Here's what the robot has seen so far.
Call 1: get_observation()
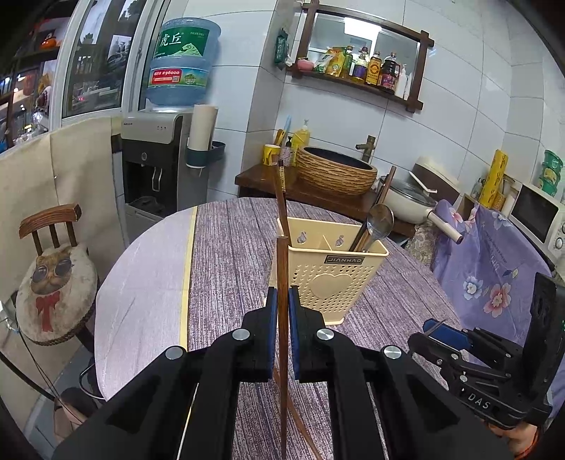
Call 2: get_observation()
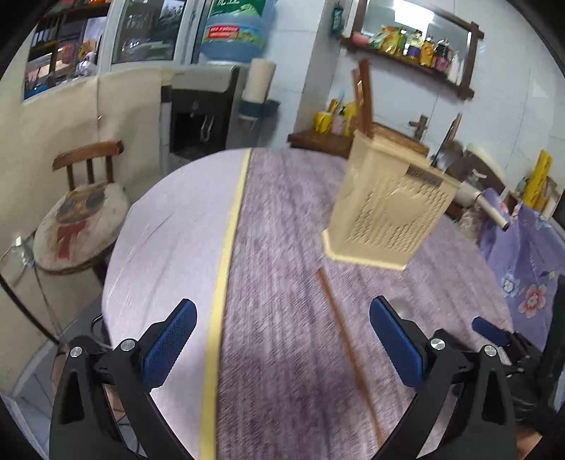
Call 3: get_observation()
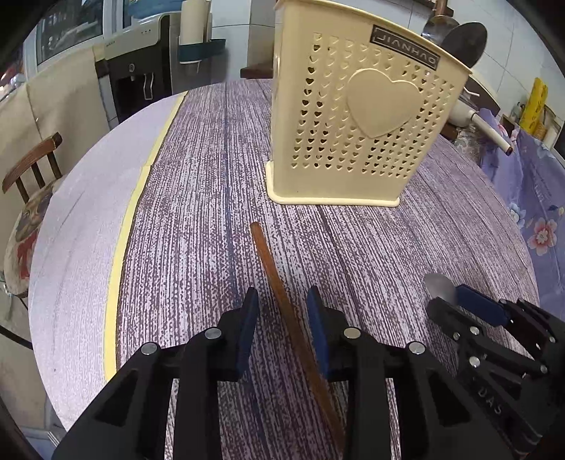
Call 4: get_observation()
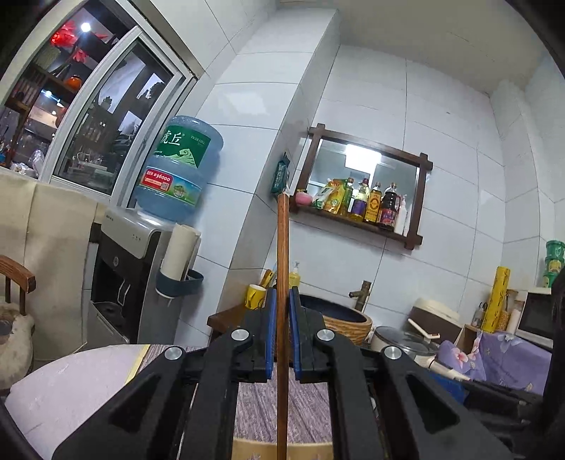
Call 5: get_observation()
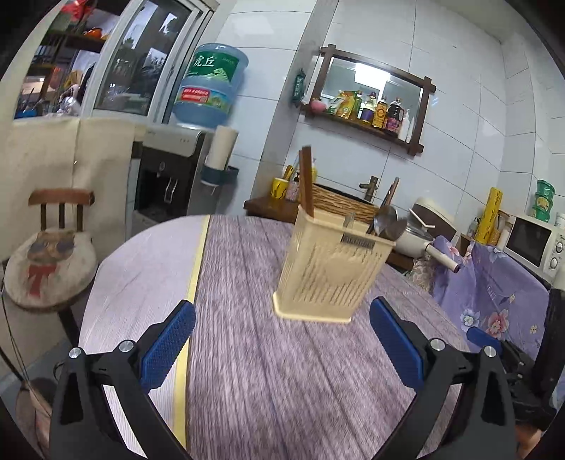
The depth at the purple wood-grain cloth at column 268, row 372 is 211mm.
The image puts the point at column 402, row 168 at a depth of 1126mm.
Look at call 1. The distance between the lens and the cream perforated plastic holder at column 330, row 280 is 266mm.
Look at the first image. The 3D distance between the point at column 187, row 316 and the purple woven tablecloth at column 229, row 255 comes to 169mm.
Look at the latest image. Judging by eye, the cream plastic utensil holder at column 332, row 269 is 284mm from the camera.
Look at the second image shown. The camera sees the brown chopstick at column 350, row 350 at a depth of 182mm.
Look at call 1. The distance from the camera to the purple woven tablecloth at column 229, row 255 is 434mm.
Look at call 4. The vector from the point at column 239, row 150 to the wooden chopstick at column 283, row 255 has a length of 842mm.
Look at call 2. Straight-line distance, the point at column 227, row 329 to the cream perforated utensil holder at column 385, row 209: 206mm.
